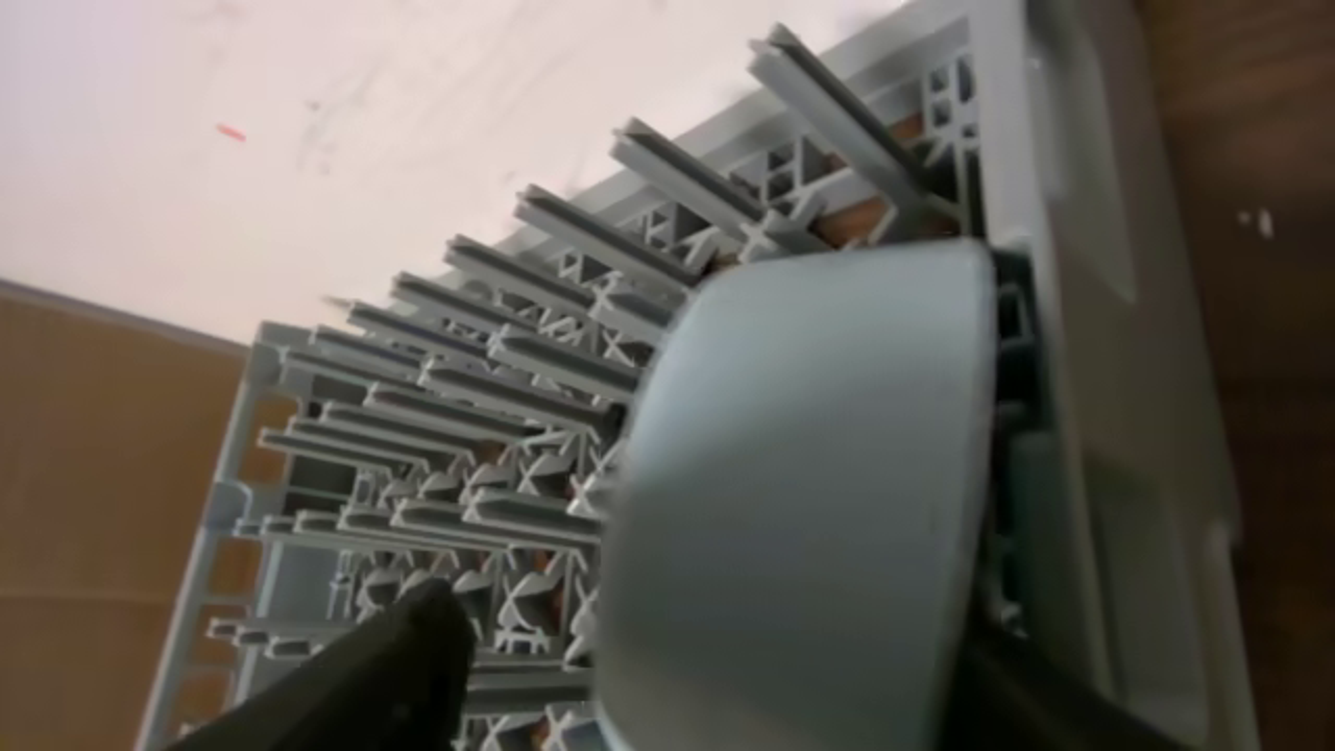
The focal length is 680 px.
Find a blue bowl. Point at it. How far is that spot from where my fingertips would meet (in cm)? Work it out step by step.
Where the fingertips would meet: at (665, 617), depth ~ 9.5 cm
Blue bowl: at (812, 520), depth ~ 7.7 cm
Ahead = object depth - fingertip depth = 7.7 - 9.5 = -1.8 cm
Right of the fingertips ~ 1.7 cm
Down from the fingertips ~ -1.8 cm
Distance = sqrt(ahead**2 + right**2 + down**2) = sqrt((-1.8)**2 + 1.7**2 + (-1.8)**2) = 3.1 cm
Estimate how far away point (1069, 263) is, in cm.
9.5
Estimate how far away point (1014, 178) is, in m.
0.098
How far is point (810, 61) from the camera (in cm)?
17.3
